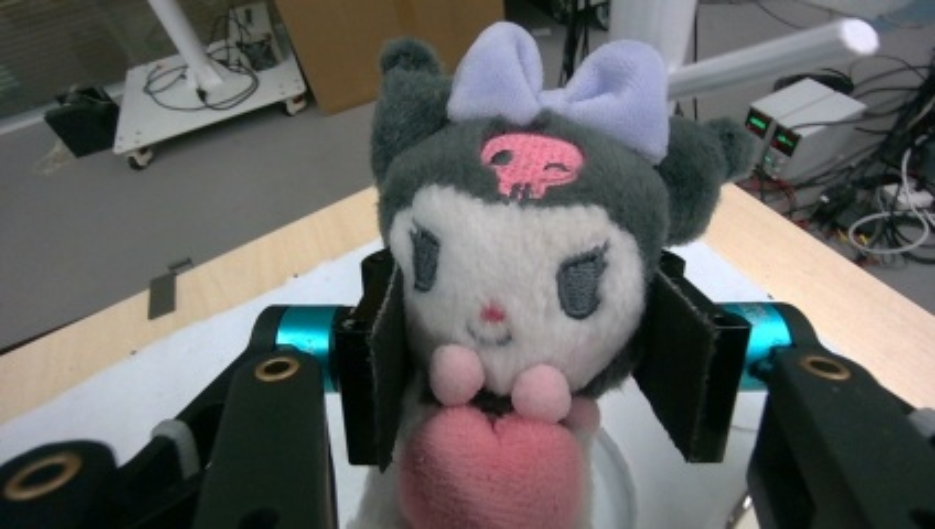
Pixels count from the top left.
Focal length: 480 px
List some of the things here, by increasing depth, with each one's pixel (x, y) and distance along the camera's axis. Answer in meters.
white power supply: [907, 199]; 1.059 m
white power supply: [808, 137]; 1.092 m
white power supply: [764, 113]; 1.142 m
cardboard box: [338, 45]; 1.627 m
white wheeled base: [144, 122]; 1.693 m
black box: [84, 120]; 1.699 m

